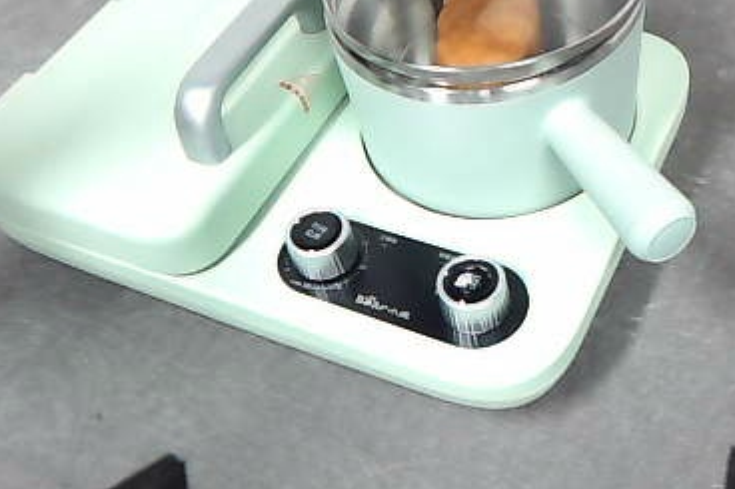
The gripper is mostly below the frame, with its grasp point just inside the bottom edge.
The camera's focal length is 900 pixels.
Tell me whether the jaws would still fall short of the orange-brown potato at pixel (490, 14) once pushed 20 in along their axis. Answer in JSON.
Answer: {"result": false}
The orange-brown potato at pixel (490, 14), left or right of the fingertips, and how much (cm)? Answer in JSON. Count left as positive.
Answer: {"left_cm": -1.6}
